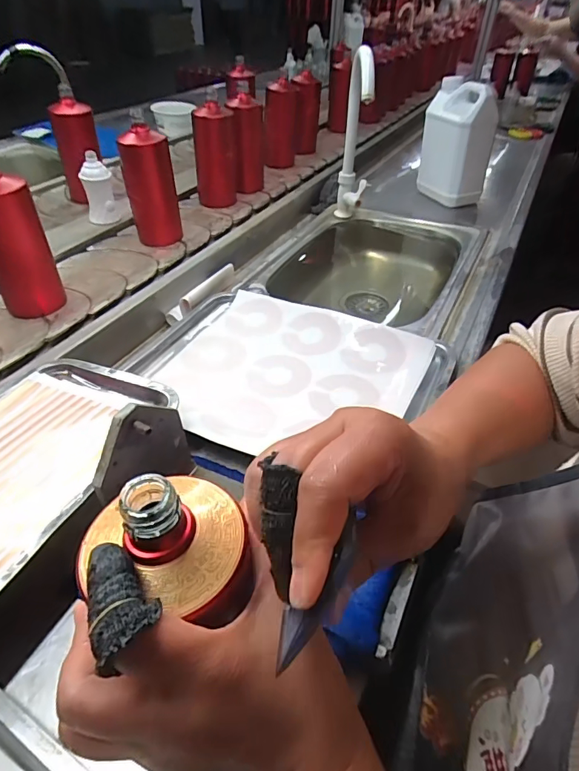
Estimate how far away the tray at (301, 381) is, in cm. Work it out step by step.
Edges: (174, 354), (422, 409)
Real size ≈ 32.4 cm
Size in pixels = sqrt((422 - 174)^2 + (409 - 354)^2) = 254 px
Focal length ≈ 450 px
Depth = focal length * real size / size in pixels = 450 * 32.4 / 254 = 57.4 cm
